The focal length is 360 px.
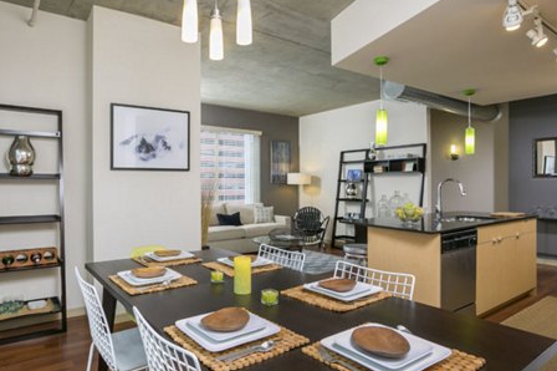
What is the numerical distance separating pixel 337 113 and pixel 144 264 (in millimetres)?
5976

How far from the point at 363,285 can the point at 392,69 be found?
252cm

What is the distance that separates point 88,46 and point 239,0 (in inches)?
96.2

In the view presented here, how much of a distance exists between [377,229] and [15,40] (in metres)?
3.58

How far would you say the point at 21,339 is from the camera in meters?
2.68

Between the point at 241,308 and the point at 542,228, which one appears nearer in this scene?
the point at 241,308

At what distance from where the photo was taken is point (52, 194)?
3.11 metres

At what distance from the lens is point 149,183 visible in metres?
3.36

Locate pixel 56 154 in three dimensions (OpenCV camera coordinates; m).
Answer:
(-2.02, -0.28, 3.13)

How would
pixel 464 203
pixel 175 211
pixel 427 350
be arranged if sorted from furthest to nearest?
1. pixel 464 203
2. pixel 175 211
3. pixel 427 350

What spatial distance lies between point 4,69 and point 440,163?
238 inches

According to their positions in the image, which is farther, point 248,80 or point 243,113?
point 243,113

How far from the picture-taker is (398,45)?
3005mm

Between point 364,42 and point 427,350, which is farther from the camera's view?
point 364,42

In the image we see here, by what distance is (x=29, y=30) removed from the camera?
9.86 ft

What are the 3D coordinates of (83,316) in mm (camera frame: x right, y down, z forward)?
(-1812, 1220, 3206)

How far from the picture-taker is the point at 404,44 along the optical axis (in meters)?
2.99

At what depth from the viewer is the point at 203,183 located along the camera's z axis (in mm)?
6828

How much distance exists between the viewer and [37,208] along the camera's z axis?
9.99 feet

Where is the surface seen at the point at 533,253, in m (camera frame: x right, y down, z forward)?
(2.80, 0.75, 4.30)

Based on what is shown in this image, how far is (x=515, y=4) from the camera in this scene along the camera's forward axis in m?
2.22

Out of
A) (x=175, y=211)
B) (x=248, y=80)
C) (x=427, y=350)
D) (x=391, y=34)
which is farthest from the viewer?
(x=248, y=80)

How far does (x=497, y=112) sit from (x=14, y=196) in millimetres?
6507
